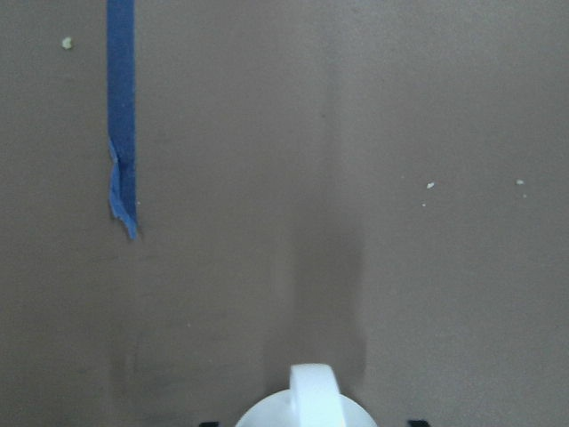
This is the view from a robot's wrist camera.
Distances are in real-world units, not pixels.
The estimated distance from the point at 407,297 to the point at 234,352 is 7.4 cm.
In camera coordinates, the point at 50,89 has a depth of 15.0 cm.
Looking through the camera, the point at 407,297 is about 16.9 cm away.
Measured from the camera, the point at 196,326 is 16.4 cm away.
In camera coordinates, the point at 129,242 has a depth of 15.9 cm.
